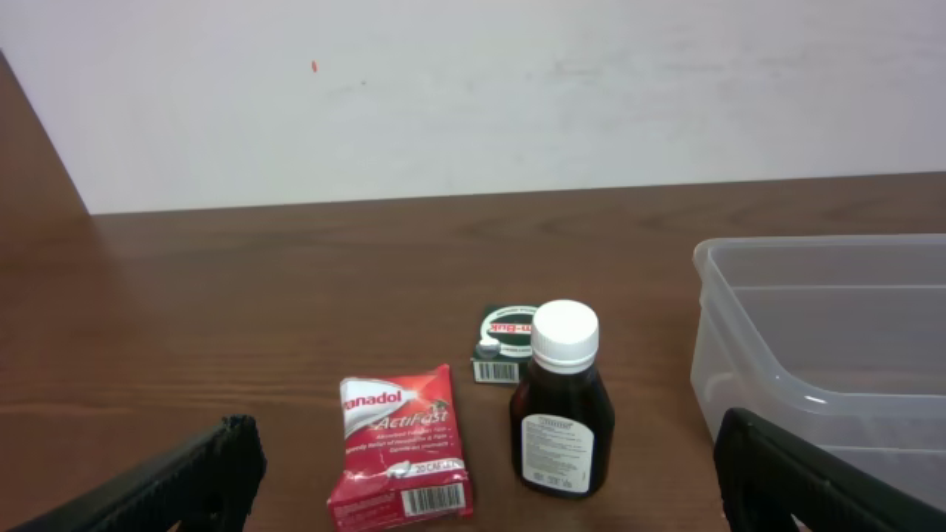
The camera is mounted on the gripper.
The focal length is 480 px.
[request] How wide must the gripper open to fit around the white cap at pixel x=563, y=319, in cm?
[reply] 2.9
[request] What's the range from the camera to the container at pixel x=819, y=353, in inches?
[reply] 12.7
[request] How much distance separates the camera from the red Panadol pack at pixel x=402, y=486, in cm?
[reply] 23.6
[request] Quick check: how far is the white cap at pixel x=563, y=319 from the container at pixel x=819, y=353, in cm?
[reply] 22.5
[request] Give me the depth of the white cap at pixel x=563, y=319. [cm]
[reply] 21.4
